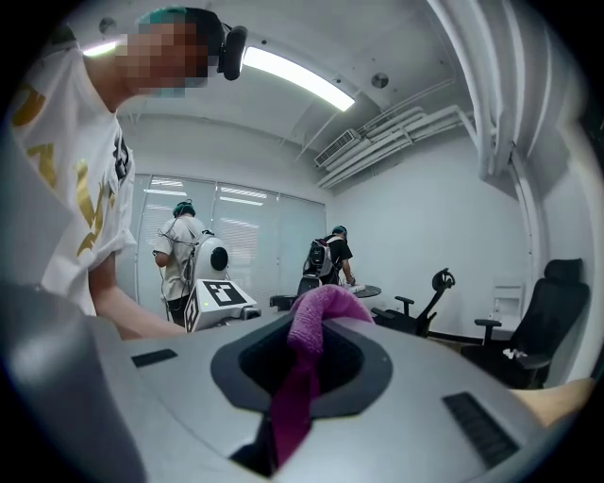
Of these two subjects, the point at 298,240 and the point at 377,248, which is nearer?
the point at 377,248

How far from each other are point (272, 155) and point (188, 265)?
2428mm

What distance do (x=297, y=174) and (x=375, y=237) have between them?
187.4cm

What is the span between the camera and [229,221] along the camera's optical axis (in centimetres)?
206.7

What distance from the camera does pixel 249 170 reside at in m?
2.22

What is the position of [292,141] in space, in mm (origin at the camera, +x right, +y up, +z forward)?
(-261, 1915, 2368)

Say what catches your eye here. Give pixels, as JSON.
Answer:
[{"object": "purple cloth", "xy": [304, 329]}]

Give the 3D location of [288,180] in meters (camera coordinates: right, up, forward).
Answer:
(-0.332, 1.162, 2.567)

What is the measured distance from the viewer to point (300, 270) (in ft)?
8.46

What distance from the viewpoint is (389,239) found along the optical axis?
197.9 centimetres

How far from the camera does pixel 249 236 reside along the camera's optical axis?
2.21 meters

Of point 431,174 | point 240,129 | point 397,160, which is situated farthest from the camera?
point 240,129

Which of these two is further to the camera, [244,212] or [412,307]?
[244,212]

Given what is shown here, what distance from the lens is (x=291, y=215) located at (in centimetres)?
258.0

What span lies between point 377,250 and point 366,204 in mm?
842

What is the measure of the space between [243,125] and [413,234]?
3.44 m

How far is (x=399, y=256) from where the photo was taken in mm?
1818

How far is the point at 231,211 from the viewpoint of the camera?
2.09 m
